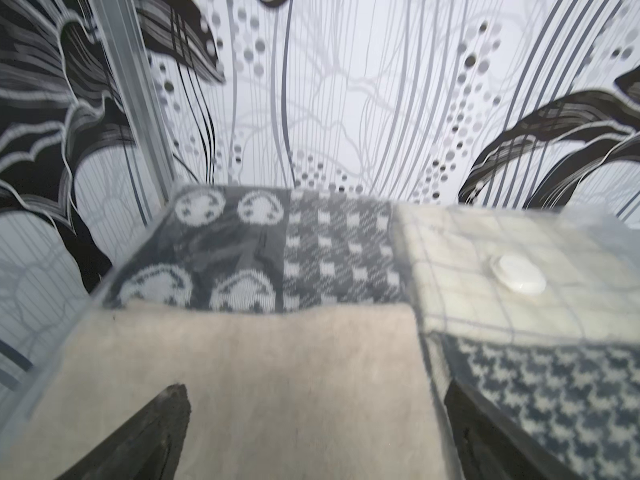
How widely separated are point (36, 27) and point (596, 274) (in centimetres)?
64.3

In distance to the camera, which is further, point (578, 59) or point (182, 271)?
point (578, 59)

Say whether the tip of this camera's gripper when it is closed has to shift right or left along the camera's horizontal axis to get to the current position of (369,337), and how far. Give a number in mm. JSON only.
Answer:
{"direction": "right", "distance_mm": 44}

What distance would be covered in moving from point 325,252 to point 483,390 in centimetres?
18.0

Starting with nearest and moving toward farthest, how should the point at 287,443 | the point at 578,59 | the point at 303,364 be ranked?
the point at 287,443, the point at 303,364, the point at 578,59

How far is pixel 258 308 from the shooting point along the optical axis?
0.811ft

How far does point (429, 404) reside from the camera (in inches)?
7.75

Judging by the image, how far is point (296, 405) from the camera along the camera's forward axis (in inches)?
7.40

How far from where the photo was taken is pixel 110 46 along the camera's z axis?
348 millimetres

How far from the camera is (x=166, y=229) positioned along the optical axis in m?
0.315

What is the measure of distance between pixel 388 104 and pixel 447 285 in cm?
27.2

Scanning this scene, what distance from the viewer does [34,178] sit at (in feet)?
0.890

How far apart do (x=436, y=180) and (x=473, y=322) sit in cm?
29.1

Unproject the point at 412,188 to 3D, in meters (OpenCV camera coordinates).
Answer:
(0.164, -0.087, 0.490)

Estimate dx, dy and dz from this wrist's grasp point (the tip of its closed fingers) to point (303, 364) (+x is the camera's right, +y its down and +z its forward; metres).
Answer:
(-0.010, 0.039, 0.113)

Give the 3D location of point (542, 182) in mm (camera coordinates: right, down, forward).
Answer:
(387, -94, 483)

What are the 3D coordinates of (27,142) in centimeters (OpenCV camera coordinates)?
(-29.4, -9.2, 26.3)

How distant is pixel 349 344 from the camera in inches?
8.68

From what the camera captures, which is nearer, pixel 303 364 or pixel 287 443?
pixel 287 443

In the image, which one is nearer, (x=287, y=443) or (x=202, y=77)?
(x=287, y=443)

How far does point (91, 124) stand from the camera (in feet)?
1.108

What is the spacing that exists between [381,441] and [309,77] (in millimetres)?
408

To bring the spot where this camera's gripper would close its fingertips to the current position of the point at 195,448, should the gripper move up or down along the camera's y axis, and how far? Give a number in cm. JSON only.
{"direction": "down", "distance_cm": 7.1}

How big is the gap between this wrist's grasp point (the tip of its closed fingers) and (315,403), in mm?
110

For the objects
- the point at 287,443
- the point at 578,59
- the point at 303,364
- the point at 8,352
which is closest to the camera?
the point at 287,443

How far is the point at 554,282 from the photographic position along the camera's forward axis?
0.978ft

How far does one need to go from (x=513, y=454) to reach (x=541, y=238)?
38.1cm
